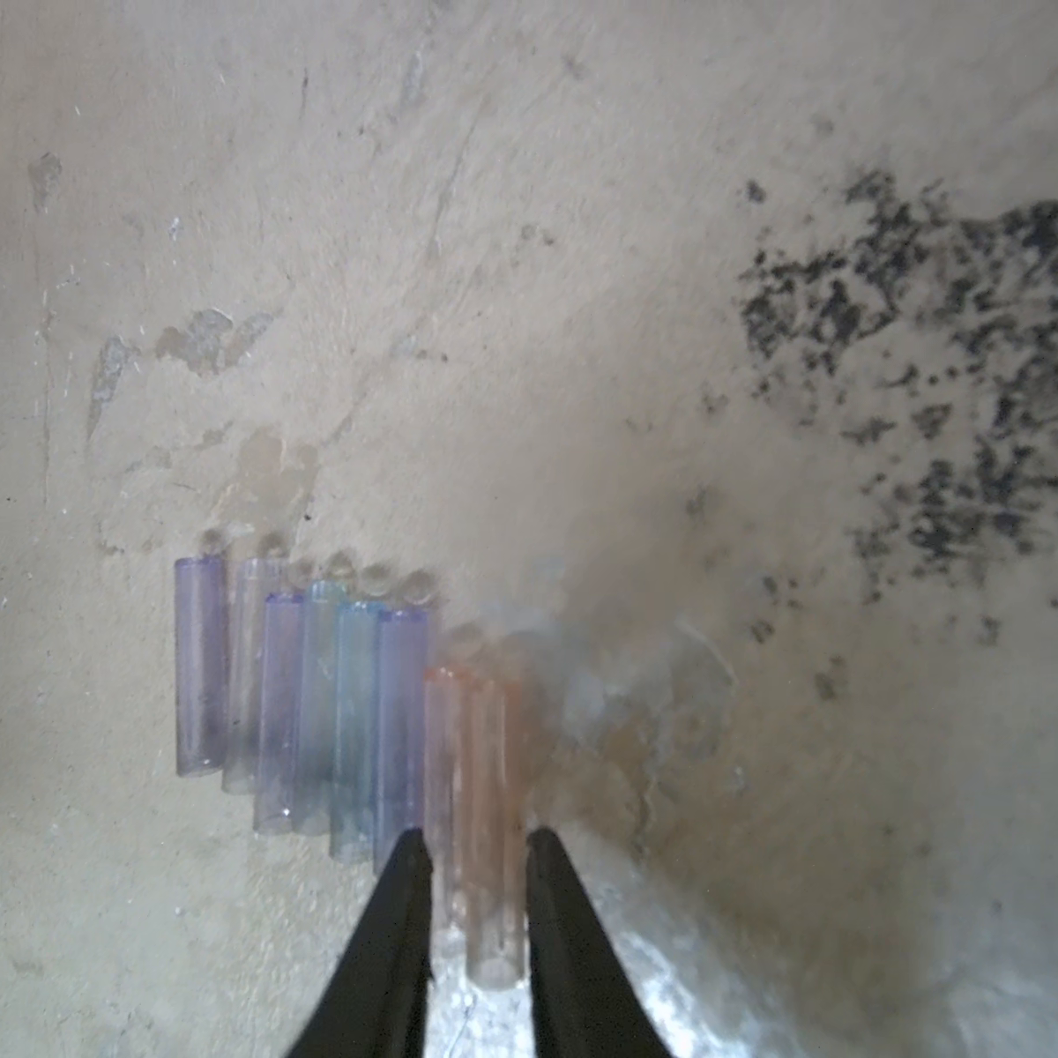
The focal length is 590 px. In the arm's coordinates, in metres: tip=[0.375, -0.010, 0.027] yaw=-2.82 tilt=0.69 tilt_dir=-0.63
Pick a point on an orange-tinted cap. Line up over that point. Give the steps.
Orange-tinted cap: pixel (490, 825)
Where the gripper would land: (510, 832)
Offset right in the picture ≈ -0.004 m
Offset up in the picture ≈ 0.001 m
Picture right, in the arm's axes = (cos(yaw), sin(yaw)) = (cos(-2.82), sin(-2.82)) = (-0.949, -0.316)
Picture up, in the arm's axes = (-sin(yaw), cos(yaw)) = (0.316, -0.949)
Move = offset right · picture right + offset up · picture up = -0.004 · (-0.949, -0.316) + 0.001 · (0.316, -0.949) = (0.004, 0.000) m
New position = tip + move = (0.375, -0.010) + (0.004, 0.000) = (0.379, -0.010) m
Distance to move = √(0.004² + 0.000²) = 0.004 m
Lined up already (within 0.02 m)? 0.004 < 0.02, so yes
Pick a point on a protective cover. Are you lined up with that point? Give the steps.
Protective cover: pixel (307, 706)
Where the gripper would land: (510, 832)
Offset right in the picture ≈ -0.047 m
Offset up in the picture ≈ 0.017 m
Picture right, in the arm's axes = (cos(yaw), sin(yaw)) = (cos(-2.82), sin(-2.82)) = (-0.949, -0.316)
Picture up, in the arm's axes = (-sin(yaw), cos(yaw)) = (0.316, -0.949)
Move = offset right · picture right + offset up · picture up = -0.047 · (-0.949, -0.316) + 0.017 · (0.316, -0.949) = (0.050, -0.001) m
New position = tip + move = (0.375, -0.010) + (0.050, -0.001) = (0.425, -0.011) m
Distance to move = √(0.050² + (-0.001)²) = 0.050 m
Lined up (within 0.02 m)? 0.050 ≥ 0.02, so no
